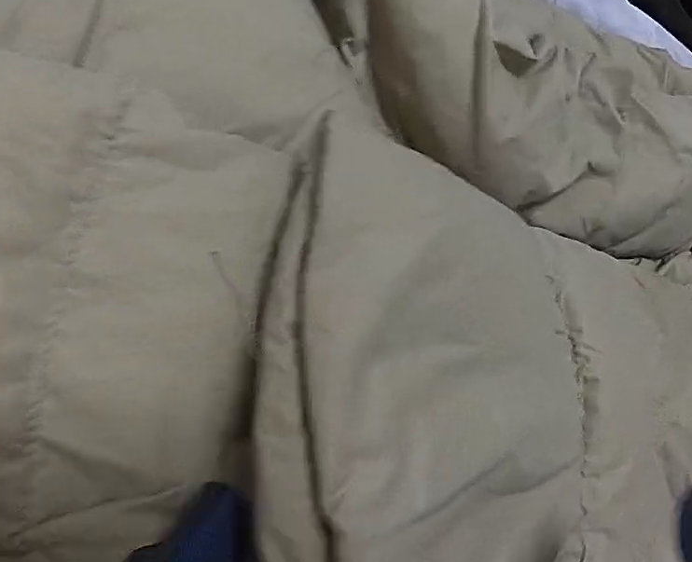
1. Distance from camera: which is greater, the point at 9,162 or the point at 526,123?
point at 526,123
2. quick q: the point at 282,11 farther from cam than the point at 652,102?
No
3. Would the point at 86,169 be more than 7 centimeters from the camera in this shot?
Yes
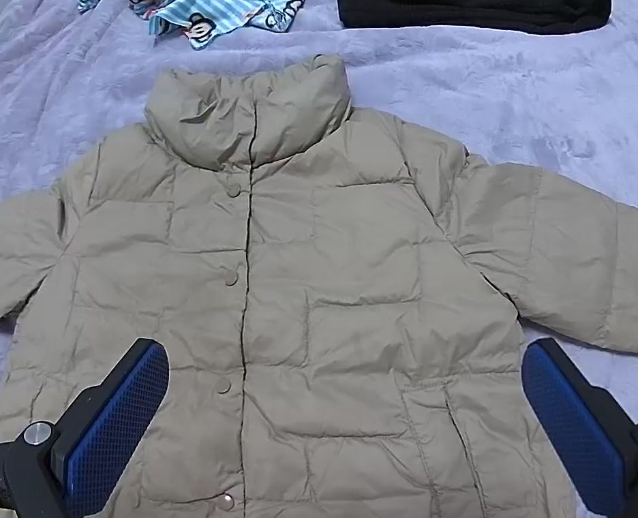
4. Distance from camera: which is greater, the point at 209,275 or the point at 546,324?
point at 209,275
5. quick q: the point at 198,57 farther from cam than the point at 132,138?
Yes
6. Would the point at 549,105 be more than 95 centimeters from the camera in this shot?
No
